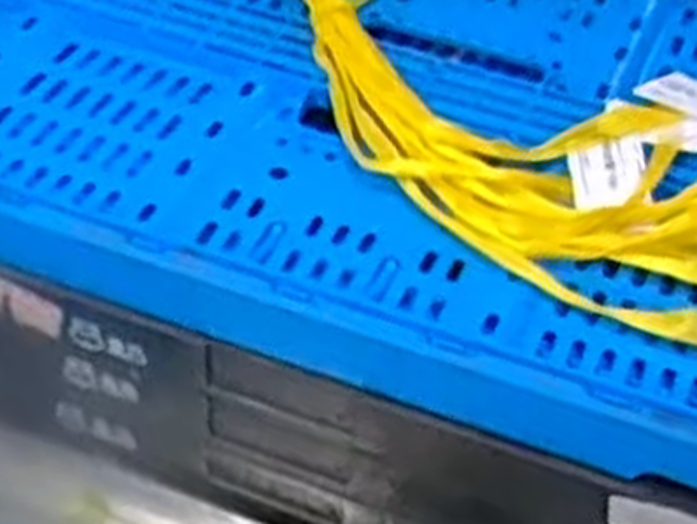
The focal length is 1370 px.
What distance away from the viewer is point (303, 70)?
30.48 inches

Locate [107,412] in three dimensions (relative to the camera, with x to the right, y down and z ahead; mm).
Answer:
(-132, 83, 748)

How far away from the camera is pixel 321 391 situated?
686 mm

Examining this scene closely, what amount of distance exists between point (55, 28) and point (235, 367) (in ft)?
0.806

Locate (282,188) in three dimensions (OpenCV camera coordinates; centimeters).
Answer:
(-3.5, -3.9, 72.1)

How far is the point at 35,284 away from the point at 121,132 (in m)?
0.103

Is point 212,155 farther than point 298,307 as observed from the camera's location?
Yes

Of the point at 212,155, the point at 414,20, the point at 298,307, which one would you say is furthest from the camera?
the point at 414,20

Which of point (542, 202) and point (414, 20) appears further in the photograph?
point (414, 20)

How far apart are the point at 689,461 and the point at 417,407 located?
0.132 meters

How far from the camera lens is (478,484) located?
0.677m

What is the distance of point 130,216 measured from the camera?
696 mm

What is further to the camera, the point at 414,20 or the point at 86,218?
the point at 414,20

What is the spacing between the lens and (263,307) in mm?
670

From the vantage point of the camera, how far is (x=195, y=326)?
0.686 metres

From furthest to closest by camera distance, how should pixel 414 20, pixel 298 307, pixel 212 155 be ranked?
pixel 414 20 → pixel 212 155 → pixel 298 307

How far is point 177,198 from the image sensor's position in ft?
2.332

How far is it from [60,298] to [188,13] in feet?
0.697

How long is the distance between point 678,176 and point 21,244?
34.3cm

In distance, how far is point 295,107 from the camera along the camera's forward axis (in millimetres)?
762

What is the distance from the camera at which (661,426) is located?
60.9cm

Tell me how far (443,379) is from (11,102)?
0.961 feet

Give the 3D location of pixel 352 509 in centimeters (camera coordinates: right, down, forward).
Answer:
(0.2, 13.1, 72.3)
